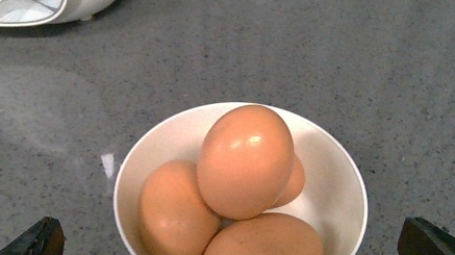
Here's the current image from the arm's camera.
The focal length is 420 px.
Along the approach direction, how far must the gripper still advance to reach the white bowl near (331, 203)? approx. 0.092 m
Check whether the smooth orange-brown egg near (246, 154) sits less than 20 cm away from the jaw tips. yes
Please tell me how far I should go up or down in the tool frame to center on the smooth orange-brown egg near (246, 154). 0.021 m down
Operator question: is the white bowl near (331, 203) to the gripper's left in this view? no
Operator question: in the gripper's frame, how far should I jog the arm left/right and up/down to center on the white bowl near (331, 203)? 0.065 m right; 0.067 m down
